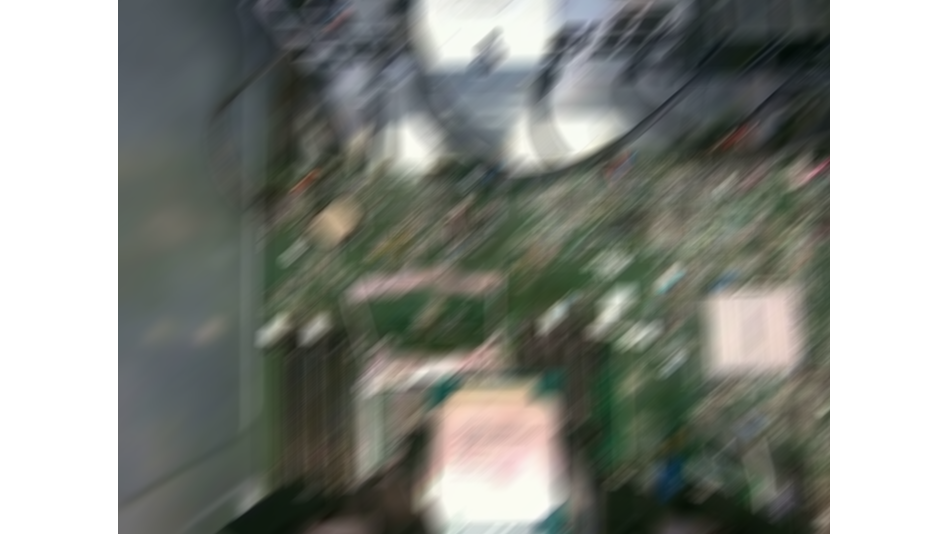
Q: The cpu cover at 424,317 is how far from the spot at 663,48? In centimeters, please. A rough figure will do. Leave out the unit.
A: 20
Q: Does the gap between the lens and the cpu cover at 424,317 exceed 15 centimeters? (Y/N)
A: Y.
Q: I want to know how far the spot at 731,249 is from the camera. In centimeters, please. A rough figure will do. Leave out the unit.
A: 23
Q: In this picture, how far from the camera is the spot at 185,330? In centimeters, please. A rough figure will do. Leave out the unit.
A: 17
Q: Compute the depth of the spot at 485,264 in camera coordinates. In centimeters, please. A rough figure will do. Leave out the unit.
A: 23
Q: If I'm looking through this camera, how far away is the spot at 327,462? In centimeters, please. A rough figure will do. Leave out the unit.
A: 22
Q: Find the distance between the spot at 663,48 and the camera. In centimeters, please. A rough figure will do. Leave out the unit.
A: 24
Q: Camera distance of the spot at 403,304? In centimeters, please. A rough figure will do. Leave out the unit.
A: 23
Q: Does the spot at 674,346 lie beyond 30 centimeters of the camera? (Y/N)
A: N.
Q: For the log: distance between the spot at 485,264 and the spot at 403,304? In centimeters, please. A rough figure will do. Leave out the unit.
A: 5
